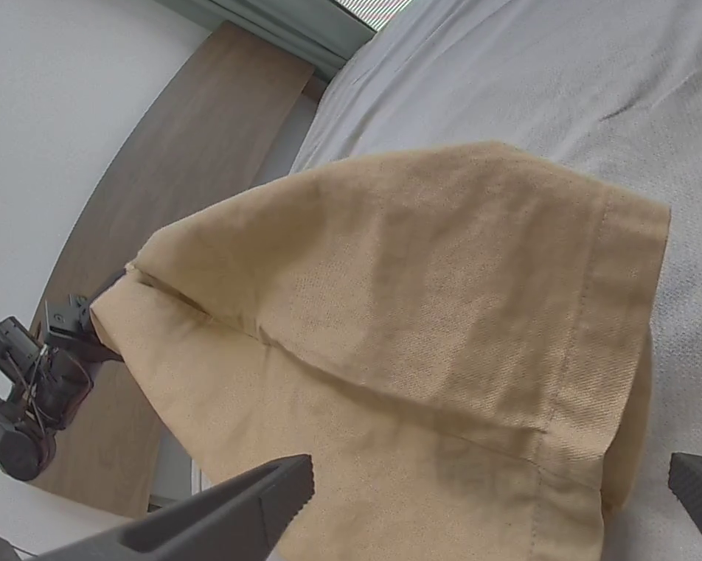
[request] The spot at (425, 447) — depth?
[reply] Approximately 13.5cm
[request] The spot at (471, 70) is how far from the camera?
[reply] Approximately 38.5cm
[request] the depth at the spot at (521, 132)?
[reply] Approximately 25.8cm
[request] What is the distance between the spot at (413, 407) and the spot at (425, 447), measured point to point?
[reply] Approximately 2.0cm
